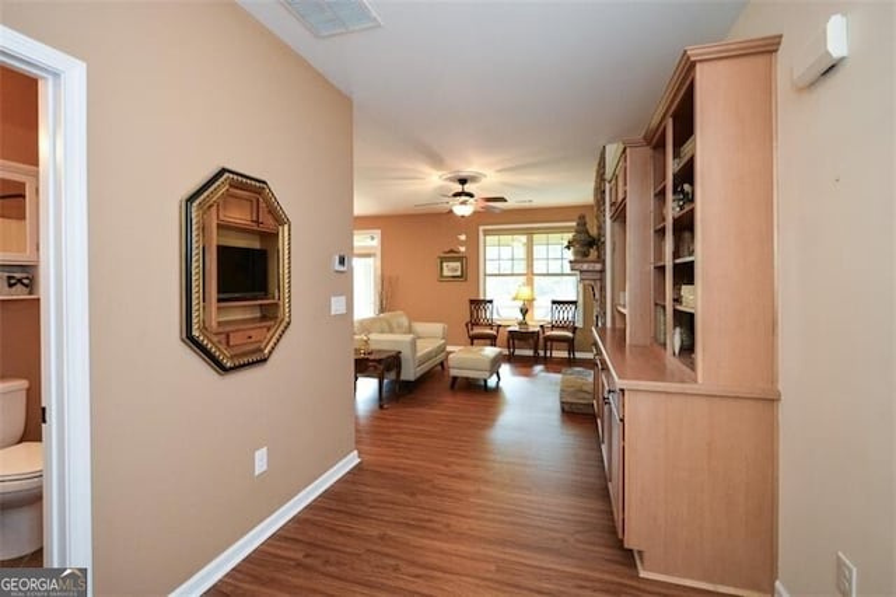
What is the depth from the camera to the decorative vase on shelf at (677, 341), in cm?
226.6
